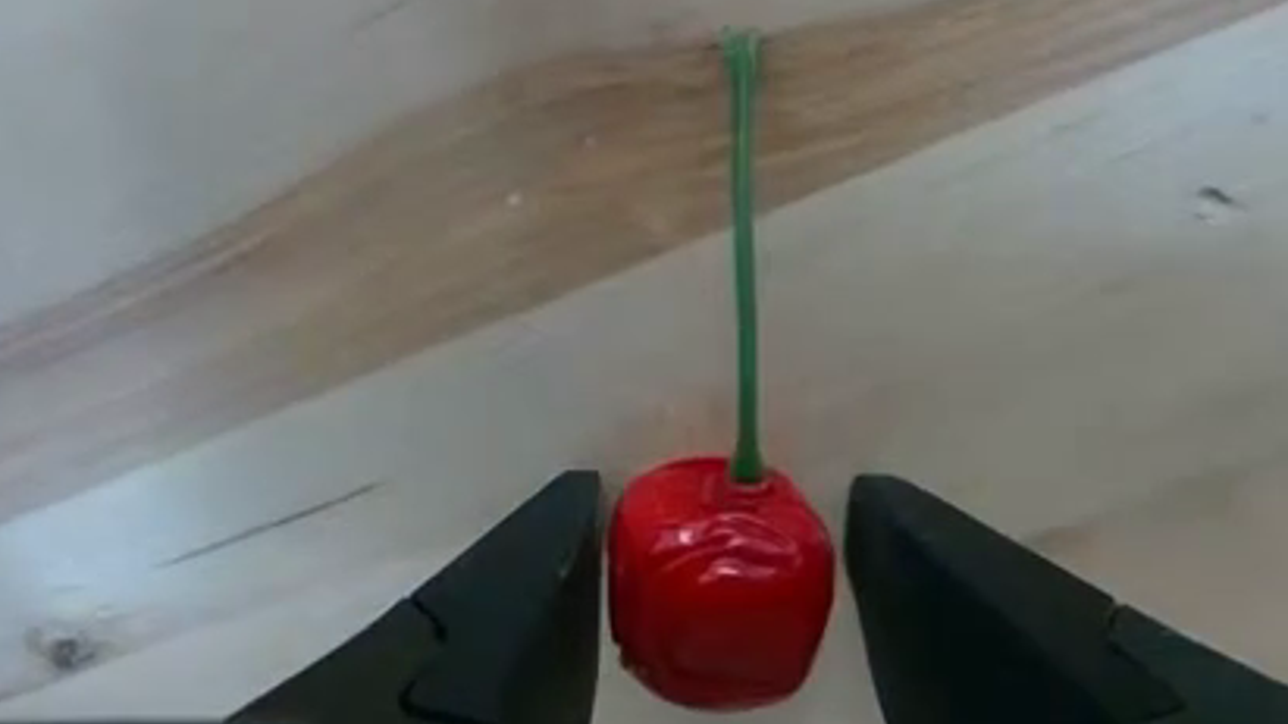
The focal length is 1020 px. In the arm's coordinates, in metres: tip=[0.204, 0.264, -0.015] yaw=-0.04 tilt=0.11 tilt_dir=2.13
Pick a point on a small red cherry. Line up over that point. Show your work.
Small red cherry: at (719, 593)
Spot straight below the gripper: (750, 524)
Offset right in the image ≈ -0.003 m
Offset up in the image ≈ -0.001 m
Image right, in the arm's axes = (cos(yaw), sin(yaw)) = (cos(-0.04), sin(-0.04)) = (0.999, -0.040)
Image up, in the arm's axes = (-sin(yaw), cos(yaw)) = (0.040, 0.999)
Move = offset right * image right + offset up * image up = -0.003 * (0.999, -0.040) + (-0.001) * (0.040, 0.999) = (-0.003, -0.001) m
Target = tip + move = (0.204, 0.264) + (-0.003, -0.001) = (0.201, 0.263) m
Distance to move = sqrt((-0.003)^2 + (-0.001)^2) = 0.003 m
Lined up before moving (within 0.02 m)? 0.003 < 0.02, so yes
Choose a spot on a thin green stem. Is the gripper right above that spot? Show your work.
Thin green stem: at (741, 246)
Spot straight below the gripper: (750, 524)
Offset right in the image ≈ -0.001 m
Offset up in the image ≈ 0.030 m
Image right, in the arm's axes = (cos(yaw), sin(yaw)) = (cos(-0.04), sin(-0.04)) = (0.999, -0.040)
Image up, in the arm's axes = (-sin(yaw), cos(yaw)) = (0.040, 0.999)
Move = offset right * image right + offset up * image up = -0.001 * (0.999, -0.040) + 0.030 * (0.040, 0.999) = (0.000, 0.030) m
Target = tip + move = (0.204, 0.264) + (0.000, 0.030) = (0.204, 0.294) m
Distance to move = sqrt(0.000^2 + 0.030^2) = 0.030 m
Lined up (within 0.02 m)? 0.030 >= 0.02, so no
